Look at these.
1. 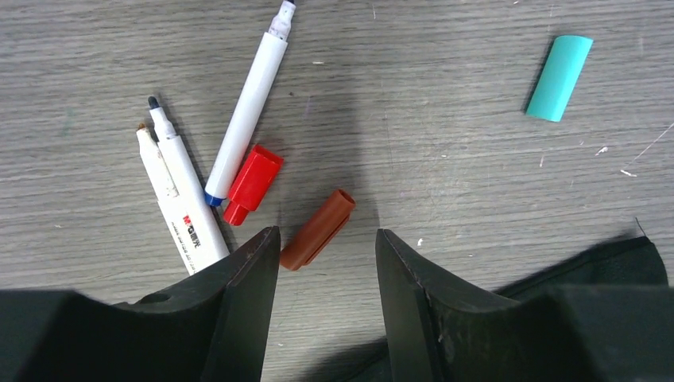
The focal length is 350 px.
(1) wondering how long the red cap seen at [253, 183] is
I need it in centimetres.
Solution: 3.4
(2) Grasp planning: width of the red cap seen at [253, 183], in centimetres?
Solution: 1.3
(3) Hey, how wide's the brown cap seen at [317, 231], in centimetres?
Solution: 1.3
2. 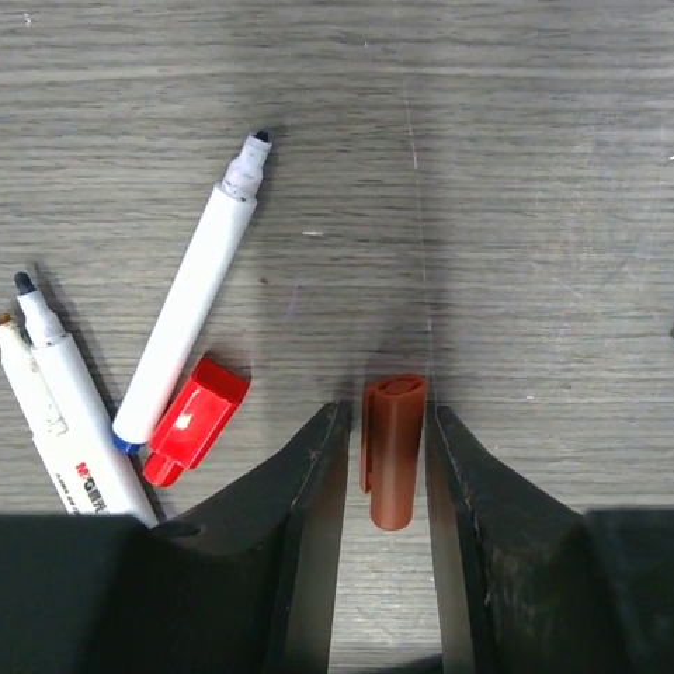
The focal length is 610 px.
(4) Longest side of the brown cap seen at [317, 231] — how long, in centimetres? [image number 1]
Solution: 4.3
